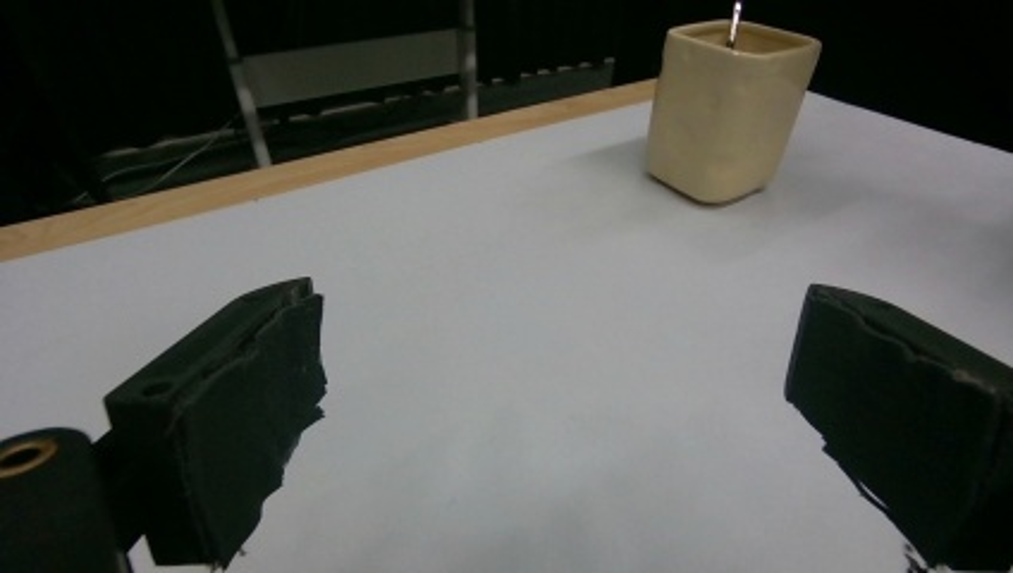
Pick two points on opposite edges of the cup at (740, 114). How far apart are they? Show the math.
Actual size ≈ 9.8 cm
Endpoints: (656, 96), (791, 126)
Size in pixels = √((791 − 656)² + (126 − 96)²) = 138 px
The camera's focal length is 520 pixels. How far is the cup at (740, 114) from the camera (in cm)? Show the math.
Distance from the camera = focal length × actual size ÷ size in pixels = 520 × 9.8 ÷ 138 = 36.9 cm
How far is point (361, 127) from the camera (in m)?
2.05
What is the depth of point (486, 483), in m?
0.21
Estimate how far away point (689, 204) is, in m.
0.40
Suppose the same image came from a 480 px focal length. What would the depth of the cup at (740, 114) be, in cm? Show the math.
Distance from the camera = focal length × actual size ÷ size in pixels = 480 × 9.8 ÷ 138 = 34.1 cm
